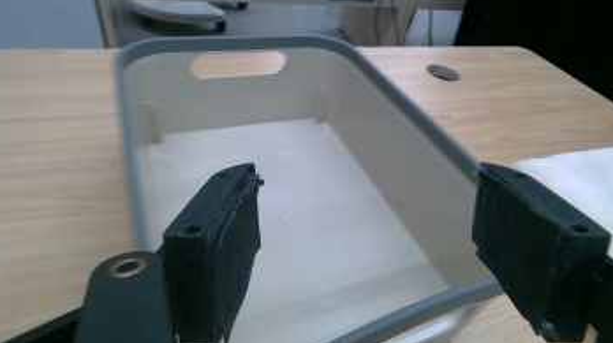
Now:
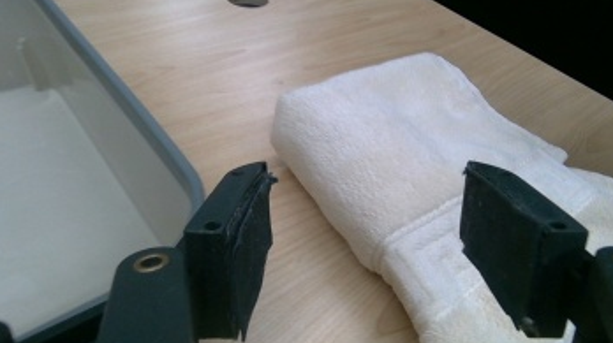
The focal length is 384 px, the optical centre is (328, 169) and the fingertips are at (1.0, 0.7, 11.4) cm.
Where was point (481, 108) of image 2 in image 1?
out of view
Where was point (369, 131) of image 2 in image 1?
[599, 203]
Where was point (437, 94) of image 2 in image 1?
out of view
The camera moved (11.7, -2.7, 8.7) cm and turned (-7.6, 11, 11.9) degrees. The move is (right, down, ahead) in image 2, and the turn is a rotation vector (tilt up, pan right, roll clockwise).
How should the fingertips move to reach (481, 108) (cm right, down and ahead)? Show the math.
Match in image 1: out of view, so can't triangulate
Depth ≈ 28.8 cm
Right of the camera = (x − centre x) × depth ÷ focal length = (481 − 328) × 28.8 ÷ 384 = 11.5 cm
Down from the camera = (y − centre y) × depth ÷ focal length = (108 − 169) × 28.8 ÷ 384 = -4.6 cm
From the fingertips = (right, down, depth) − fingertips = (11.5, -4.6, 28.8) − (1.0, 0.7, 11.4) = (10.5, -5.3, 17.4) cm
If I closed now, would that point be between the fingertips? no
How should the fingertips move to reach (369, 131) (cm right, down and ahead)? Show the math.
Match in image 1: (599, 203)
Lens distortion: small
Without the rotation = (599, 203) rotated by (7.6, -11, -11.9) degrees = (498, 107)
Shift in x = 498 − 369 = 129 px
Pixels from centre = 498 − 328 = 170 px
Depth = (focal length × move right − pixels from centre × move ahead) ÷ shift = (384 × 11.7 − 170 × 8.7) ÷ 129 = (4492.8 − 1479) ÷ 129 = 3013.8 ÷ 129 = 23.4 cm
Right of the camera = (x − centre x) × depth ÷ focal length = (369 − 328) × 23.4 ÷ 384 = 2.5 cm
Down from the camera = (y − centre y) × depth ÷ focal length = (131 − 169) × 23.4 ÷ 384 = -2.3 cm
From the fingertips = (right, down, depth) − fingertips = (2.5, -2.3, 23.4) − (1.0, 0.7, 11.4) = (1.5, -3.0, 12.0) cm
If I closed now, would that point be between the fingertips? no
